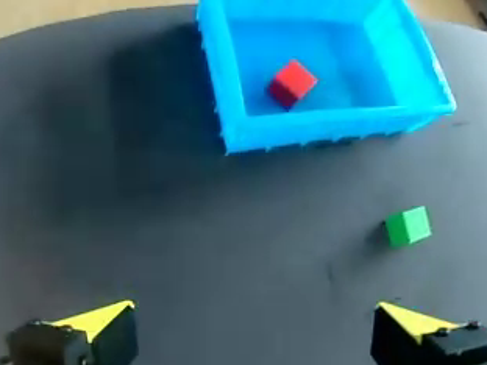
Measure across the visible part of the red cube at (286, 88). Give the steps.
True size ≈ 4.0 cm
Opposite edges: (275, 100), (306, 69)
Apparent size = √((306 − 275)² + (100 − 69)²) = 44 px
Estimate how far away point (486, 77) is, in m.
0.430
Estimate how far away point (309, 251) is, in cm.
27.2
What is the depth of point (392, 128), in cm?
30.6
